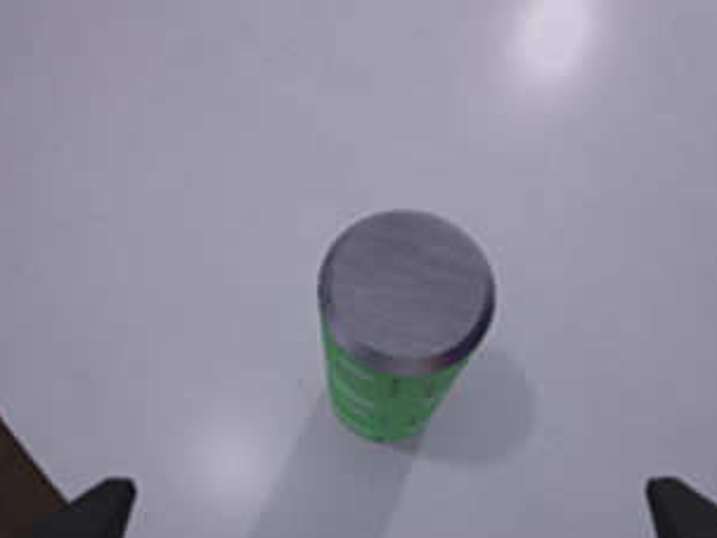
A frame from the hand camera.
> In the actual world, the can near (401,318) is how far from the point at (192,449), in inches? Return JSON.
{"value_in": 6.4}
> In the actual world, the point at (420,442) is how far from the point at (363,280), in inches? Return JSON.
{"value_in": 5.5}
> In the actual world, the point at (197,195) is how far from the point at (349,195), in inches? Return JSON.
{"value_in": 3.4}
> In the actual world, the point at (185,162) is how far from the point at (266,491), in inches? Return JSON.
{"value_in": 7.5}
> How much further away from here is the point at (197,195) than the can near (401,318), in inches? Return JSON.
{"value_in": 6.7}
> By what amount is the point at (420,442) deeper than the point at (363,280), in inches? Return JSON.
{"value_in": 4.4}
